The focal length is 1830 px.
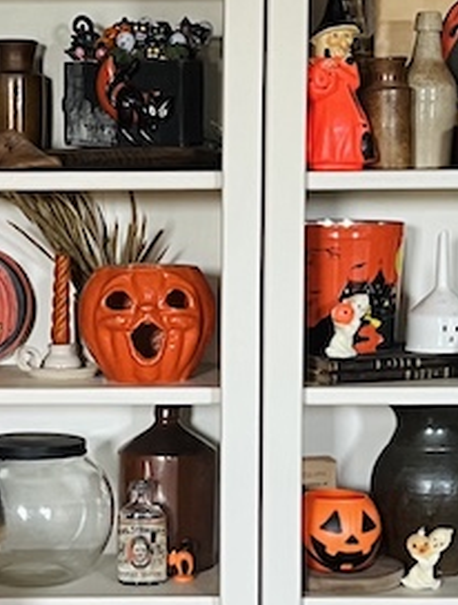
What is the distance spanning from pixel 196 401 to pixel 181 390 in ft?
0.09

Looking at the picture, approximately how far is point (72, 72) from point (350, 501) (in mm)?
769

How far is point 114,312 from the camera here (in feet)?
8.71

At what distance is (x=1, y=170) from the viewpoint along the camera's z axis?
8.77ft

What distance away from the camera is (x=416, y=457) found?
277 centimetres

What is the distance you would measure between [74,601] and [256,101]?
0.76 meters

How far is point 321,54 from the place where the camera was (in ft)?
8.65

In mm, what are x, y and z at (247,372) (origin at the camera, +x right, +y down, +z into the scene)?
(27, 99, 2582)

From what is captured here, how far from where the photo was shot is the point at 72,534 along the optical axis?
2.71 metres

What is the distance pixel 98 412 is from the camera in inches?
116

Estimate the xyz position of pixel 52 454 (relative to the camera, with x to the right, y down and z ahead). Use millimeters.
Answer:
(-259, 223, 2665)

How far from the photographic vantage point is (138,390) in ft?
8.59

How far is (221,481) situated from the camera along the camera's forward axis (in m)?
2.60

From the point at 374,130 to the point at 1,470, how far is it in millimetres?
739

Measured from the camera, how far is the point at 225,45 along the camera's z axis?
254 cm

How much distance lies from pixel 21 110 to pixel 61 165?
0.49 feet

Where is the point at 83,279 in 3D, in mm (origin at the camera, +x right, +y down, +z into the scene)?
(-229, -37, 2873)

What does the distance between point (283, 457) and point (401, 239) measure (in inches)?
16.5
